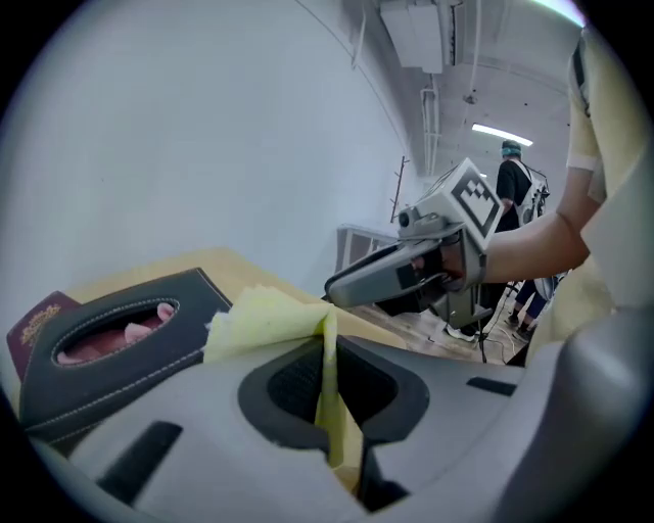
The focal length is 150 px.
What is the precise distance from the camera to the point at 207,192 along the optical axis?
428 mm

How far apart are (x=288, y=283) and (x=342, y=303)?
0.801ft

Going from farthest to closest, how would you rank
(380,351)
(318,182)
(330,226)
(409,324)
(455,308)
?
(409,324)
(330,226)
(318,182)
(455,308)
(380,351)

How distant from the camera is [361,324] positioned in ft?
0.81

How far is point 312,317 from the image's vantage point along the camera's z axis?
0.316 ft

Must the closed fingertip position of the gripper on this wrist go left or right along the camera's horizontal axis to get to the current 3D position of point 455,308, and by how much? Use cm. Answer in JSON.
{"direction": "right", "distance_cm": 11.8}

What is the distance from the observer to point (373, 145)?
124.9cm

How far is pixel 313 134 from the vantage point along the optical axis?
2.296ft

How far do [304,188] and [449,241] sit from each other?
80.5 cm

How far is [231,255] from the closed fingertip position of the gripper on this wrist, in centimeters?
44.6

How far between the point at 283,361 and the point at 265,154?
73.0 cm

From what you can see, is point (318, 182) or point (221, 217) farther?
point (318, 182)

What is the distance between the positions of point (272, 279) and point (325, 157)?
84.2 centimetres

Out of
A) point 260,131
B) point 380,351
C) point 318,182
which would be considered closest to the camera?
point 380,351

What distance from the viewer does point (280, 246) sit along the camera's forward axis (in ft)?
2.56

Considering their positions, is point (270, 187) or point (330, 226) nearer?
point (270, 187)

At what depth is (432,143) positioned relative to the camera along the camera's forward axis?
240.4cm

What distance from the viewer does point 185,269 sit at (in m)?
0.31

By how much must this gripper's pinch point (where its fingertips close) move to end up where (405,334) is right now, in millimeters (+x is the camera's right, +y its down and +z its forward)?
(639, 554, 1013)

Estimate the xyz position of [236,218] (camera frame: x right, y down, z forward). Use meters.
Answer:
(-0.354, -0.169, 0.546)

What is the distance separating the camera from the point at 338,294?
11.6 cm

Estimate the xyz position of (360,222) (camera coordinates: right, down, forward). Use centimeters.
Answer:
(31.3, -36.3, 139.6)

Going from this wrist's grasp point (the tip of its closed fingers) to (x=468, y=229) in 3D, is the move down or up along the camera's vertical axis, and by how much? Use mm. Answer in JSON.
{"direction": "up", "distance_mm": 78}

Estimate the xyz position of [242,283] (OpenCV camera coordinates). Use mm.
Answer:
(-179, 48, 305)

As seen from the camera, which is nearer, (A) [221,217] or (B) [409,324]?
(A) [221,217]

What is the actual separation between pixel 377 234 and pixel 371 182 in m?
0.66

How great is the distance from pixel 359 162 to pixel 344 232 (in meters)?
0.60
